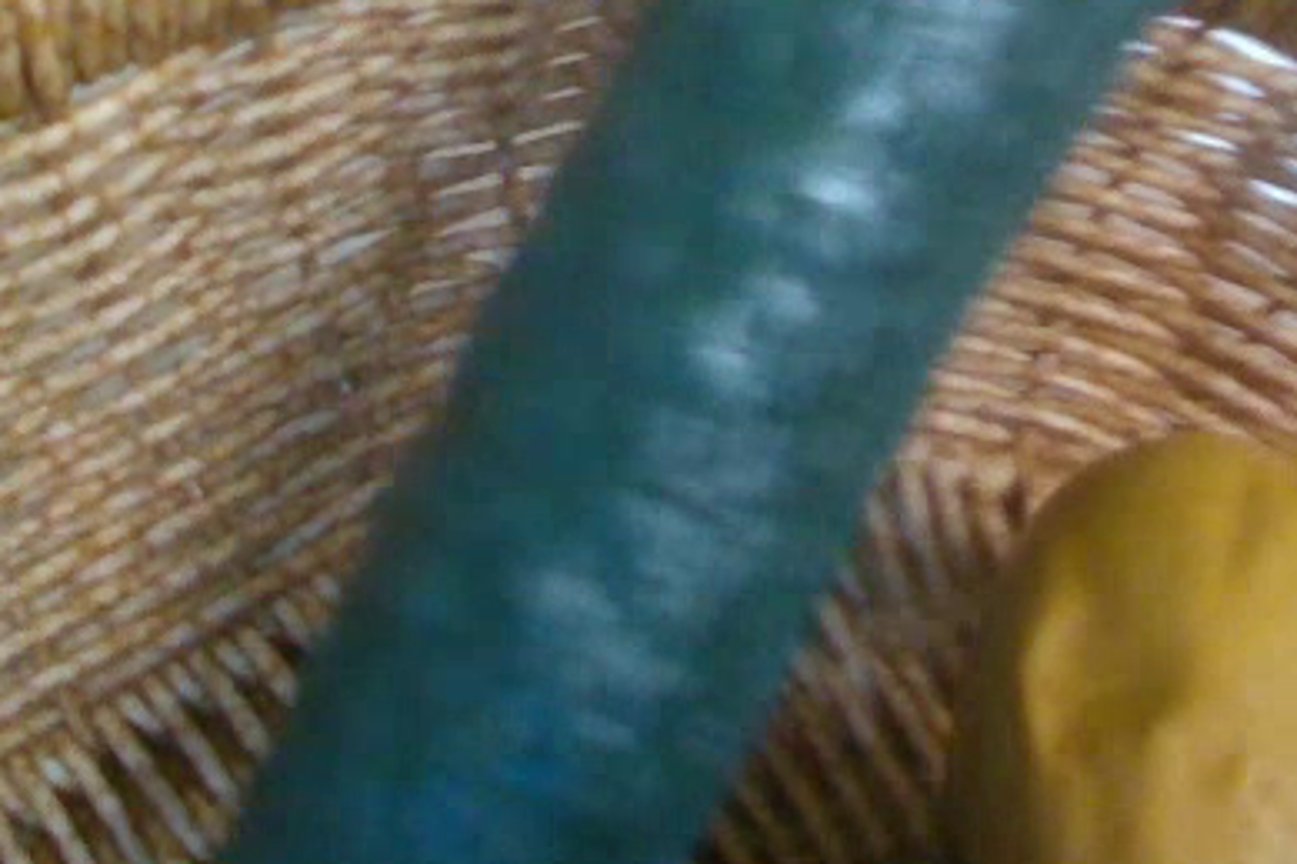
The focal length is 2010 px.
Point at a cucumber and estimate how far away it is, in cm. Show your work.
Location: (641, 595)
Edge pixels: (402, 478), (777, 689)
Span in pixels = √((777 − 402)² + (689 − 478)²) = 430 px
Actual span ≈ 3.4 cm
Depth = focal length × actual span ÷ span in pixels = 2010 × 3.4 ÷ 430 = 15.9 cm
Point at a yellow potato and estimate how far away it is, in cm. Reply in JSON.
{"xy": [1288, 828], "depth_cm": 14.8}
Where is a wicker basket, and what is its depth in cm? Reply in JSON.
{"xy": [108, 398], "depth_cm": 20.7}
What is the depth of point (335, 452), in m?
0.22
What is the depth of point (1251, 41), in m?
0.22
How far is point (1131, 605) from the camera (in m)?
0.16
